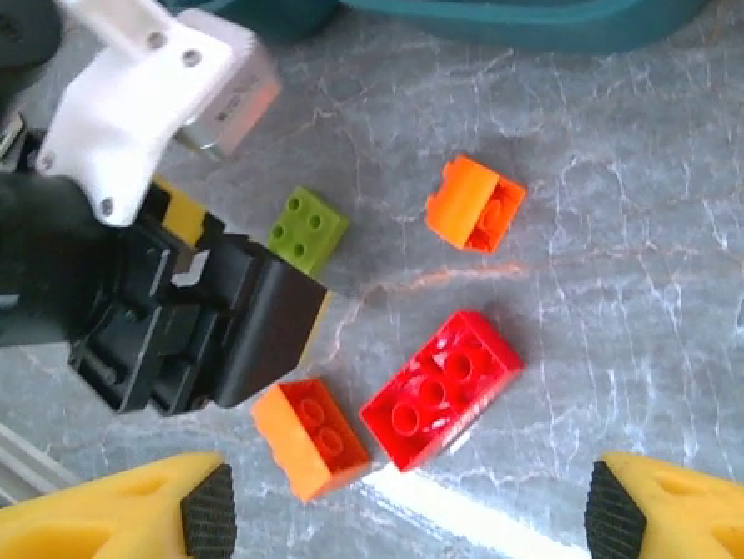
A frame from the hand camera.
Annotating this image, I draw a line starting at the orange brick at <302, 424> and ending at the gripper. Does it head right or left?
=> right
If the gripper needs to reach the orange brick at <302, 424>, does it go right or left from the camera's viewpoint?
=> left
